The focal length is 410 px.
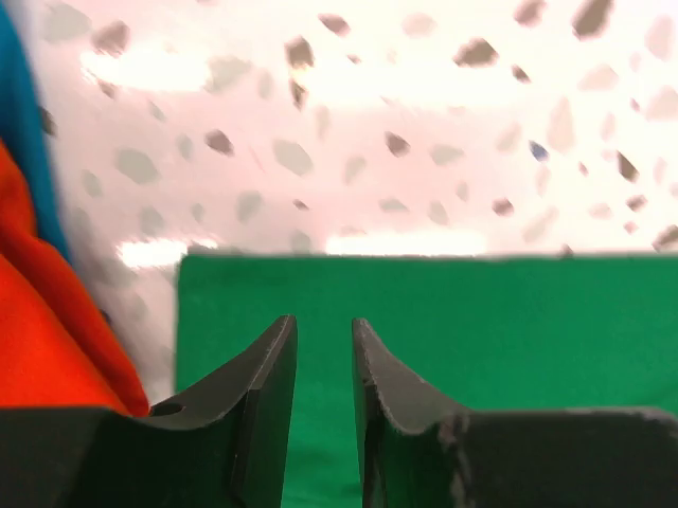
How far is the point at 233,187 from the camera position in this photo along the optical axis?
183 mm

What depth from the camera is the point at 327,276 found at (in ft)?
0.67

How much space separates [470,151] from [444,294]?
75 millimetres

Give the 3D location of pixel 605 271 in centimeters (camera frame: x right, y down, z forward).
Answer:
(14.9, 0.8, 23.4)

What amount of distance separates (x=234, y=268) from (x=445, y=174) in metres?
0.11

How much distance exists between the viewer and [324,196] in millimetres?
192

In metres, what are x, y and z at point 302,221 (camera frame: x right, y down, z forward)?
(-0.020, -0.017, 0.194)

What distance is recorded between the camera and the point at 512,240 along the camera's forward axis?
217mm

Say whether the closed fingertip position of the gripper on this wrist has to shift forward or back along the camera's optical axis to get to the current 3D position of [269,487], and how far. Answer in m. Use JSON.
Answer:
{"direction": "back", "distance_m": 0.054}

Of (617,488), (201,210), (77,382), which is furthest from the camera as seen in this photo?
(201,210)

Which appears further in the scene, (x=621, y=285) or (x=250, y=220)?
(x=621, y=285)

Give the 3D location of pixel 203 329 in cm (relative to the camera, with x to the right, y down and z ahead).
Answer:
(-7.0, 3.6, 20.3)

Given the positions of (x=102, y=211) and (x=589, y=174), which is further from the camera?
(x=589, y=174)

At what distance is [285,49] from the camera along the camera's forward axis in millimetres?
168

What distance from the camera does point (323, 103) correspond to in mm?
178

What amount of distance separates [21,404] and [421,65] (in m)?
0.21

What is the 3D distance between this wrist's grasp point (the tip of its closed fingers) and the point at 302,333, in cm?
6.9

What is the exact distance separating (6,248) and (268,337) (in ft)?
0.36

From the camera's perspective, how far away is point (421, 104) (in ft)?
0.61

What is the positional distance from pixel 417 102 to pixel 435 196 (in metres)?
0.04

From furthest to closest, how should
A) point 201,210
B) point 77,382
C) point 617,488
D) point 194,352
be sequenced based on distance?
1. point 194,352
2. point 201,210
3. point 77,382
4. point 617,488

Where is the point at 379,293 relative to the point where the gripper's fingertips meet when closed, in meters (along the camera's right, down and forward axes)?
(0.026, -0.006, 0.065)

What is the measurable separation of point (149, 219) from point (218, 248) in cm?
3.2

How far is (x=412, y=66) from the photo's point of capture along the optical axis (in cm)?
17.9

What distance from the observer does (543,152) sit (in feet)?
0.67

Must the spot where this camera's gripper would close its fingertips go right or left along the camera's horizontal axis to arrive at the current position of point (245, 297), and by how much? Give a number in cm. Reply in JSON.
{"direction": "left", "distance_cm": 4.1}
